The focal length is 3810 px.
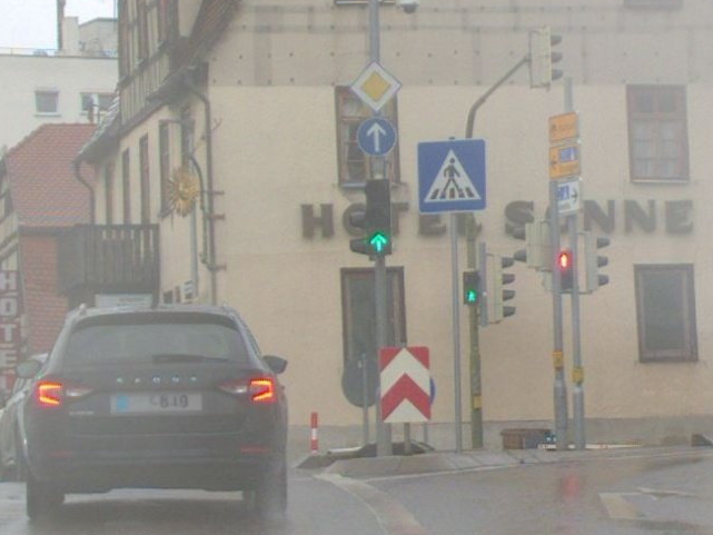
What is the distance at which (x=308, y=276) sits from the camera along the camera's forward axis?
63246 mm

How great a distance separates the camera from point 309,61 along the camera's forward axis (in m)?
63.6

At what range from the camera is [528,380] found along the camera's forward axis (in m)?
63.8

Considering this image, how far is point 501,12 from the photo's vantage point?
211ft

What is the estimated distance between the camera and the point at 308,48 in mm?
63602

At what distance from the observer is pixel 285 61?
6353 cm

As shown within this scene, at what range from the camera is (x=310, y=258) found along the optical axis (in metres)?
63.3
